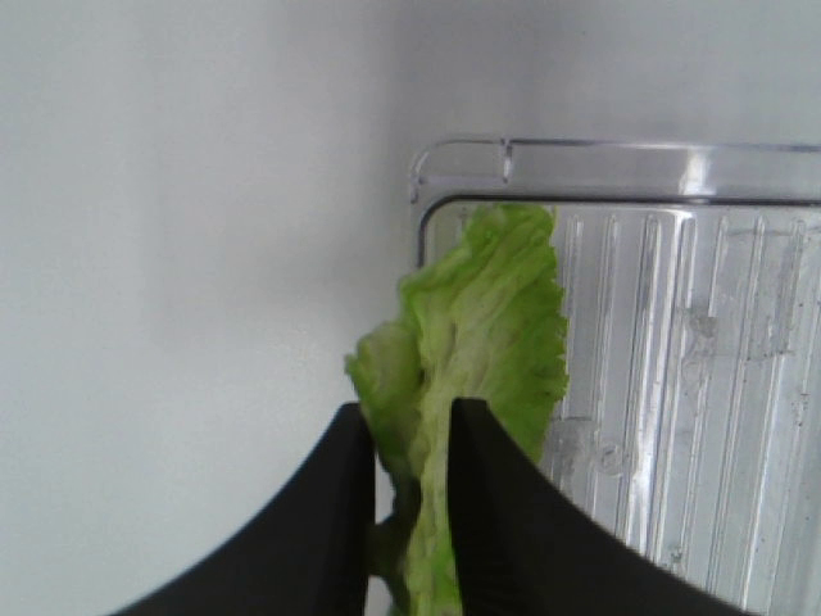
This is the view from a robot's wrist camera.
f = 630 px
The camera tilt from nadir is 14°.
